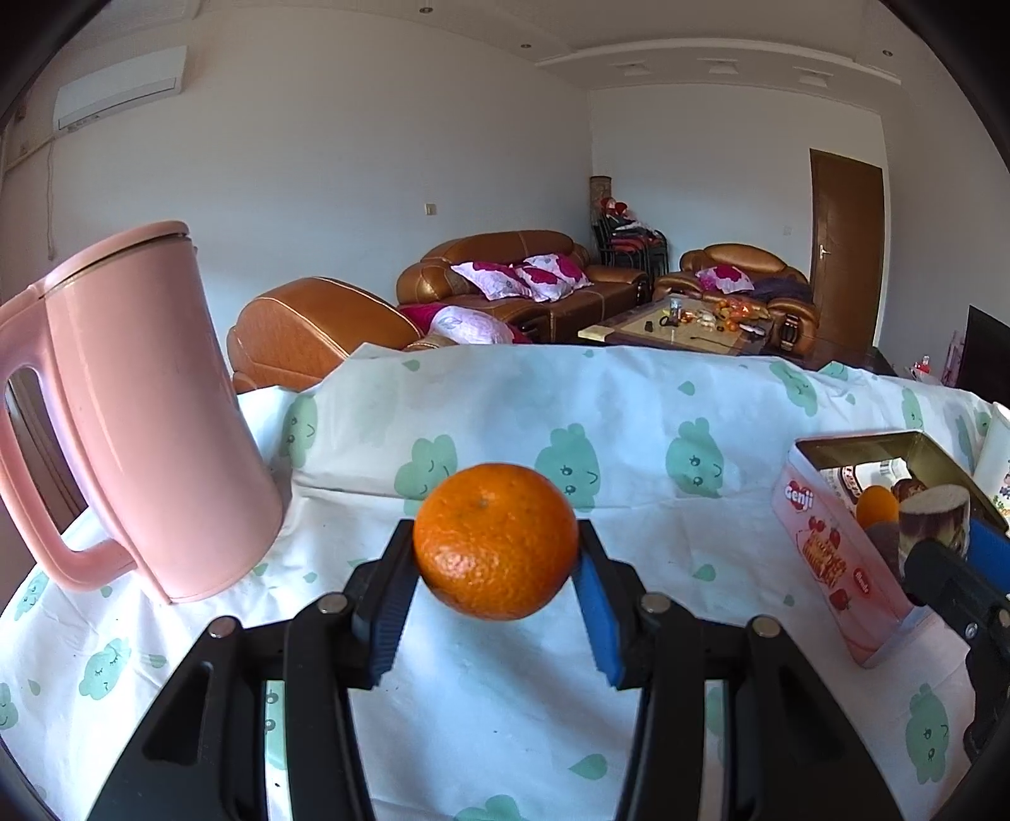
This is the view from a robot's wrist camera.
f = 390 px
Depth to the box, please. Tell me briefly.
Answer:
Depth: 17.0 cm.
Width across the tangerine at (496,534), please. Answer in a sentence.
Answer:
It's about 4.4 cm across.
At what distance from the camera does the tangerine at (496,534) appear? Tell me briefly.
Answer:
Around 9.3 cm.
